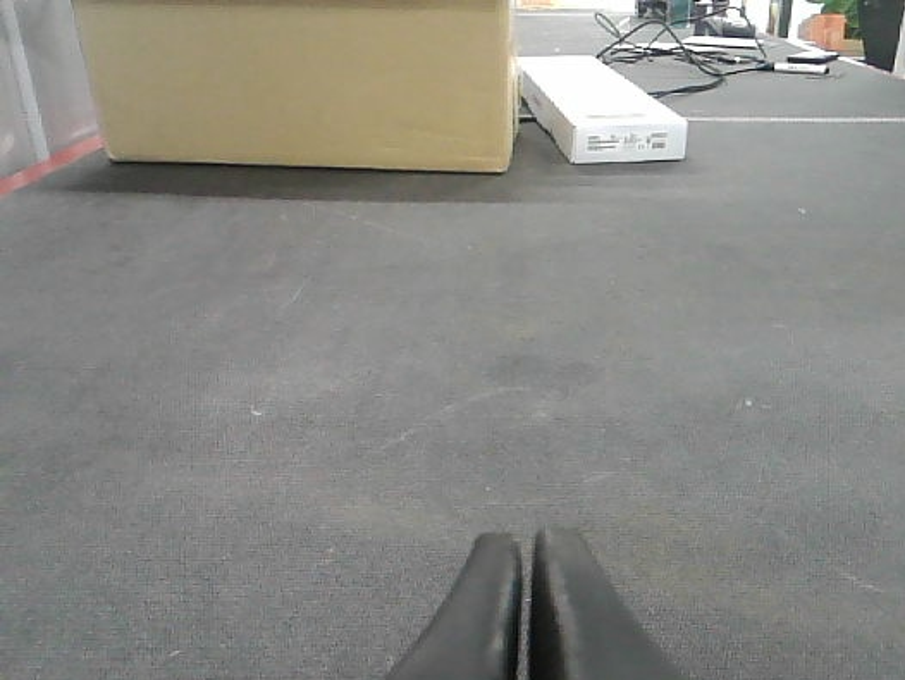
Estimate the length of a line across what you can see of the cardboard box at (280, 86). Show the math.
True size ≈ 44.7 cm
Edges: (92, 86), (515, 86)
Size in pixels = 515 - 92 = 423 px
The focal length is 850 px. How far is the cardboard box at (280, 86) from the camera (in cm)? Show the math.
Distance = focal length × true size / size in pixels = 850 × 44.7 / 423 = 89.8 cm
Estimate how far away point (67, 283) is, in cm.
65.5
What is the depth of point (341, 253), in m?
0.72
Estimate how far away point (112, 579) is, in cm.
35.5
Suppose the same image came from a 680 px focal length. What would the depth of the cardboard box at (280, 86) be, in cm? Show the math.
Distance = focal length × true size / size in pixels = 680 × 44.7 / 423 = 71.9 cm
